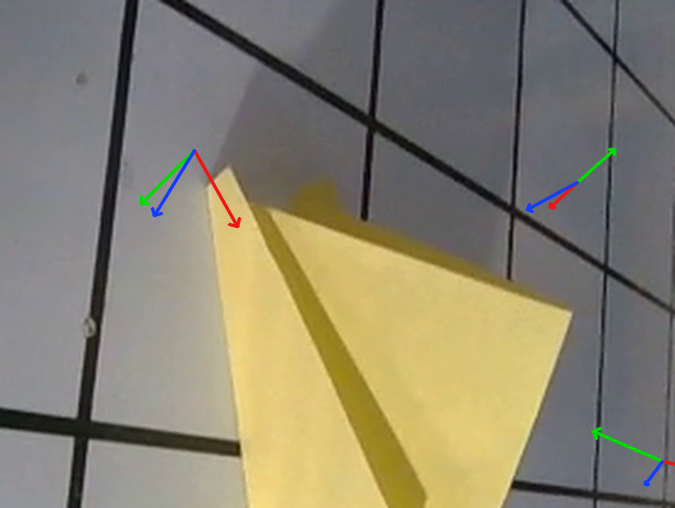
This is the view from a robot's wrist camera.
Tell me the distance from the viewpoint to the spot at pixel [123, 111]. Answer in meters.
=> 0.211
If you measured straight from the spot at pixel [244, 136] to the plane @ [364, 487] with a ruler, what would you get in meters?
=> 0.091
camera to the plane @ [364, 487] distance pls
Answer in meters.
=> 0.224
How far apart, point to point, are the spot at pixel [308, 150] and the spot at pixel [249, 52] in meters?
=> 0.033
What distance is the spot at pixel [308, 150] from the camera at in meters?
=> 0.268
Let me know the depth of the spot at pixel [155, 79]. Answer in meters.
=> 0.220
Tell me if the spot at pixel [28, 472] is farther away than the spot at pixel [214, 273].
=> no
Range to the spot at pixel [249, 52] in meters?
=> 0.250
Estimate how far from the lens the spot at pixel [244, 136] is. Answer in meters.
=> 0.246
